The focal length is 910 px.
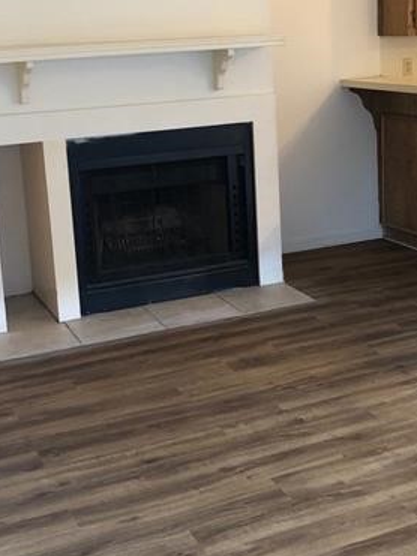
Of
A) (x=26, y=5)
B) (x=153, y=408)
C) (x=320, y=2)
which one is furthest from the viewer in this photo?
(x=320, y=2)

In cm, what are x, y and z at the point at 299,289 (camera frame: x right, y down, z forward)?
(48, 6, 477)

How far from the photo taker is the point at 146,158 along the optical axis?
4479 millimetres

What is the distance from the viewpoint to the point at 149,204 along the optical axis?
463cm

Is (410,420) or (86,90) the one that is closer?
(410,420)

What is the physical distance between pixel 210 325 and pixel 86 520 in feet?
5.52

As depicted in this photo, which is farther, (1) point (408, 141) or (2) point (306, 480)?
(1) point (408, 141)

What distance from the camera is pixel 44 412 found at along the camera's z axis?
3.50 meters

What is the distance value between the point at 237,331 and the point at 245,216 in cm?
80

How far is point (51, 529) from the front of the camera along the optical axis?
273cm

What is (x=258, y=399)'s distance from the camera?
3.49 metres

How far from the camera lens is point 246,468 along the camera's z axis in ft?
9.77

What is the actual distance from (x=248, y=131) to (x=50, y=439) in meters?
2.06

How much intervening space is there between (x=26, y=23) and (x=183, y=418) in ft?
6.50

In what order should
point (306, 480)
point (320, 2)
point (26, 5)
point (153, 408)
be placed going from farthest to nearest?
1. point (320, 2)
2. point (26, 5)
3. point (153, 408)
4. point (306, 480)

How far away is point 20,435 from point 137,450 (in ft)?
1.52

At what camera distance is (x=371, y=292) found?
464 centimetres

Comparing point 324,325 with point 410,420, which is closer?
point 410,420

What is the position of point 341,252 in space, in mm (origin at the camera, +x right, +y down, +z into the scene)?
(796, -154, 5427)

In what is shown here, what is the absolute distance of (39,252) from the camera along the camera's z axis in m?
4.67

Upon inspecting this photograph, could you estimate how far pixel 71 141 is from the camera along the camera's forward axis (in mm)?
4317

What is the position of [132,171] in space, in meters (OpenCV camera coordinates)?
(-0.38, -0.53, 4.52)

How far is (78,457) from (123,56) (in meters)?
2.00
